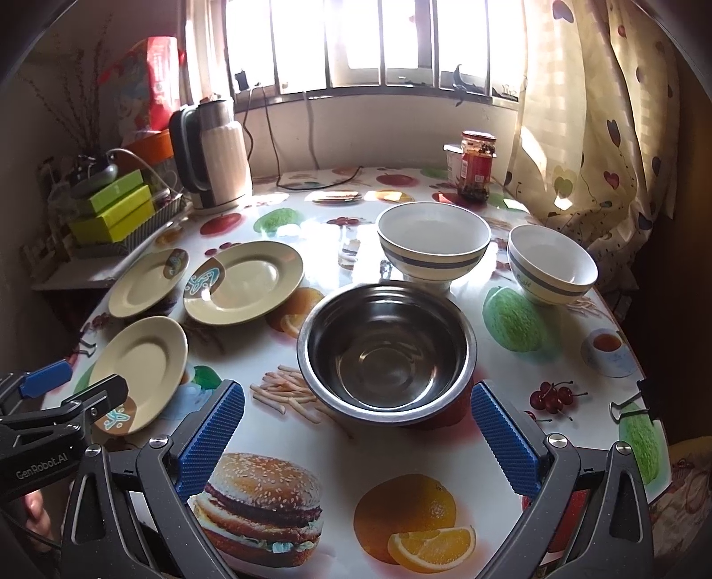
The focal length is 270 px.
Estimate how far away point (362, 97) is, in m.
0.555
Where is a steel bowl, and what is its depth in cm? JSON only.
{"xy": [386, 352], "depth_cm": 22.7}
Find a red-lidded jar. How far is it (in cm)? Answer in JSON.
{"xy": [478, 145], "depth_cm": 39.1}
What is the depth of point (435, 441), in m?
0.170
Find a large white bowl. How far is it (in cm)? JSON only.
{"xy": [434, 242], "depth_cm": 27.4}
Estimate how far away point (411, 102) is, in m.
0.548
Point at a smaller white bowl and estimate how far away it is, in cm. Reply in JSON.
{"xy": [552, 268], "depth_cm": 26.1}
